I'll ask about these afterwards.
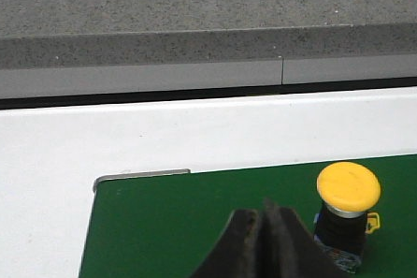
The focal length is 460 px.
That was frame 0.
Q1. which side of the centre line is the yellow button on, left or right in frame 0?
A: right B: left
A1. A

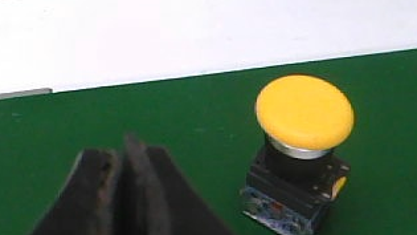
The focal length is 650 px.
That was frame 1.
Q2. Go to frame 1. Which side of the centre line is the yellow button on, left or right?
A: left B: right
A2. B

